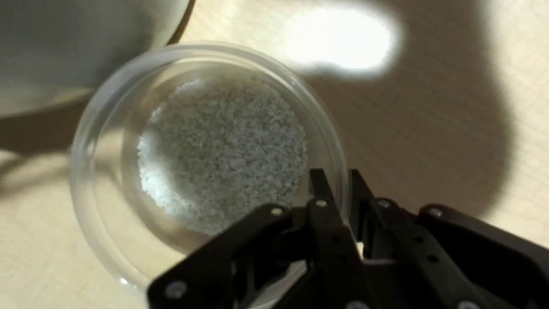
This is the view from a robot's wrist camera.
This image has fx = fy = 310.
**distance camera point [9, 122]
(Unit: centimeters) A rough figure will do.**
23 cm.

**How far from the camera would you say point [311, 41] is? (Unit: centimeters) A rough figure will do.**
20 cm.

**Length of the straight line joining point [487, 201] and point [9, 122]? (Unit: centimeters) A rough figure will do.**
35 cm.

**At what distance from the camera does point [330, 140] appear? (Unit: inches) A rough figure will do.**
7 in.

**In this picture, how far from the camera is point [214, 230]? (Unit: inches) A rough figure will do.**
9 in.

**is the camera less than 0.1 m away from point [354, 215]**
No.

